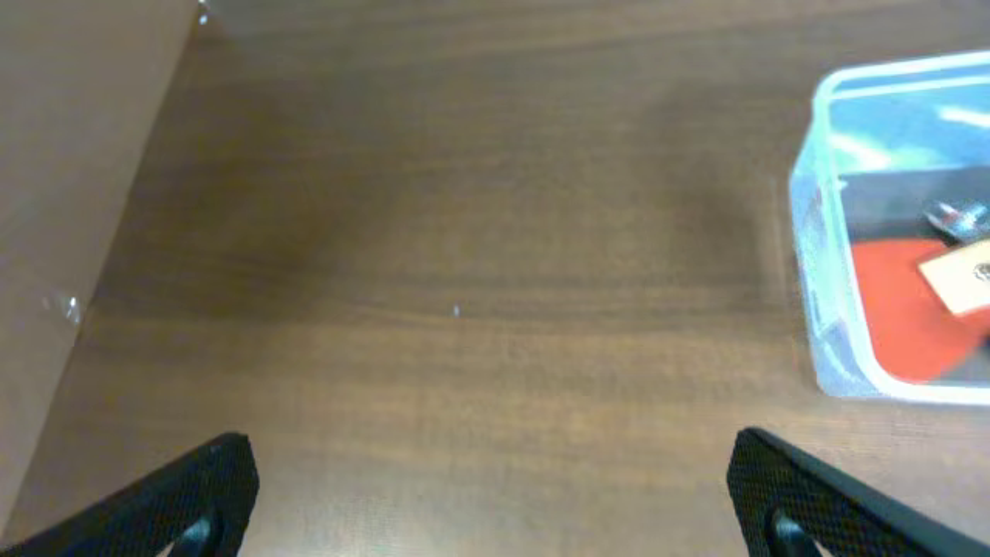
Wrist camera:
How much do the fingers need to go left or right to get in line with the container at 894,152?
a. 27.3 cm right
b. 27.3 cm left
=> a
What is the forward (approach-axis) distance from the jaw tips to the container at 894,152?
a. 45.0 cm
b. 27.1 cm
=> b
